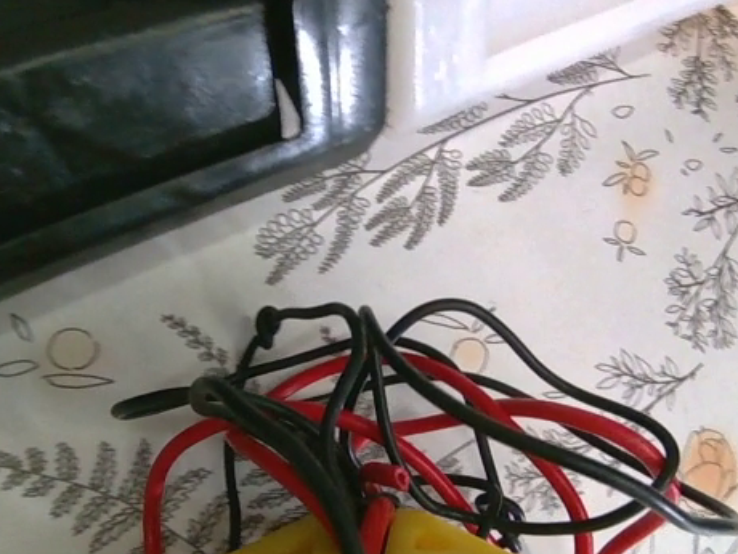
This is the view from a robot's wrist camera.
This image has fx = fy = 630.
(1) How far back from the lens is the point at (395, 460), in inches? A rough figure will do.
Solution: 4
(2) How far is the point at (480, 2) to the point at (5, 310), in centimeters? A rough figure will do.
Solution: 9
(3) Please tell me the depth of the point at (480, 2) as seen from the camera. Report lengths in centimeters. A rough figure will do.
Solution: 9
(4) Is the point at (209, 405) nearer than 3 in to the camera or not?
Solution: no
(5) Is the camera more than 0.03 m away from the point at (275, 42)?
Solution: yes
